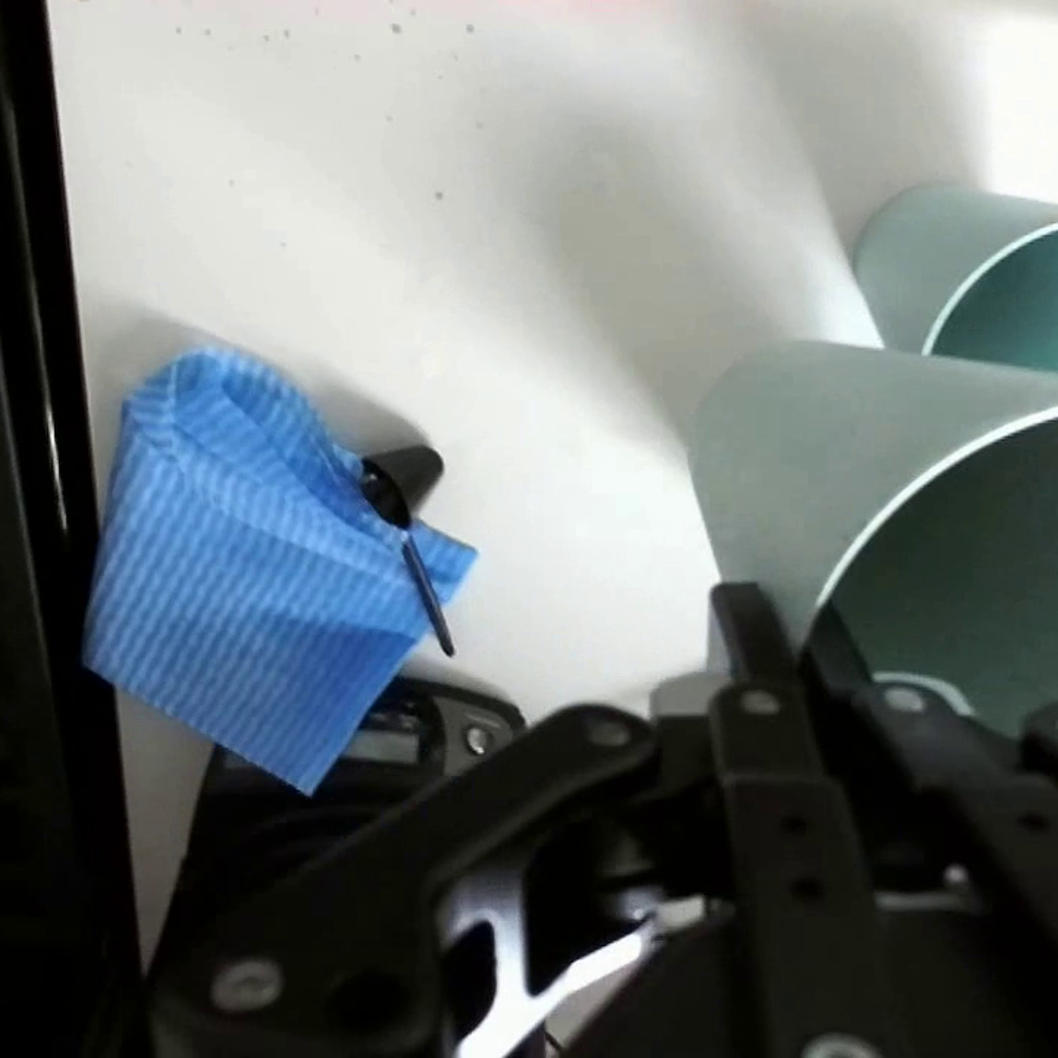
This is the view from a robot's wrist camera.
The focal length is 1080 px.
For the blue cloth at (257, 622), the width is 5.8 inches.
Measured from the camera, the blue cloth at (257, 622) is 18.9 inches away.
